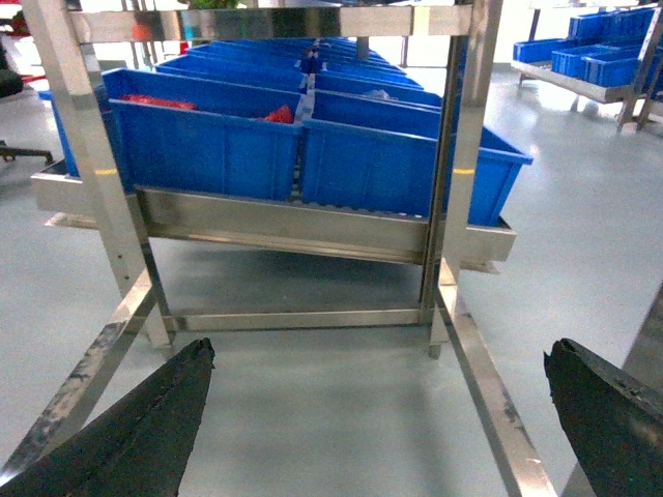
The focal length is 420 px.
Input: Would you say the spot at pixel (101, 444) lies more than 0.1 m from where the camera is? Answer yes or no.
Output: No.
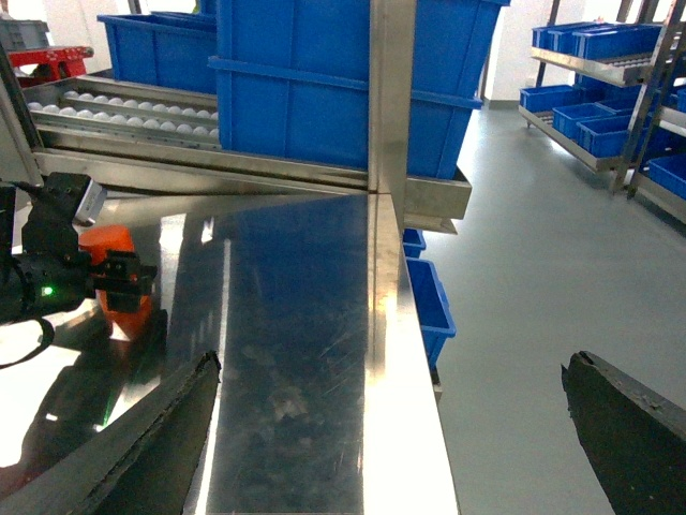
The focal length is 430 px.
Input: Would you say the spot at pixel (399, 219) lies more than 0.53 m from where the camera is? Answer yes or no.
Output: Yes.
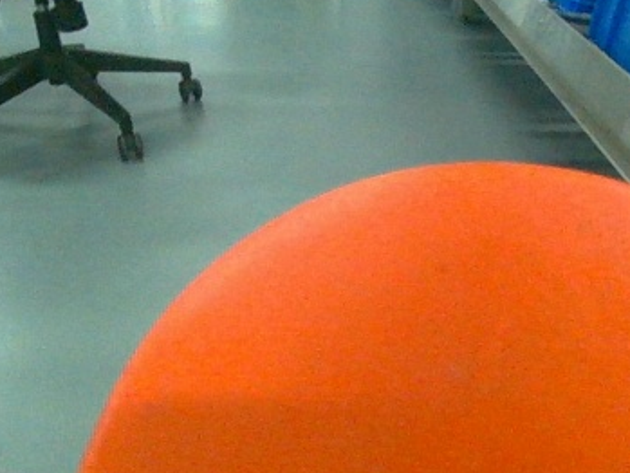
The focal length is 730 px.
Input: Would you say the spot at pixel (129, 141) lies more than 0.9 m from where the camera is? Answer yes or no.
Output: Yes.
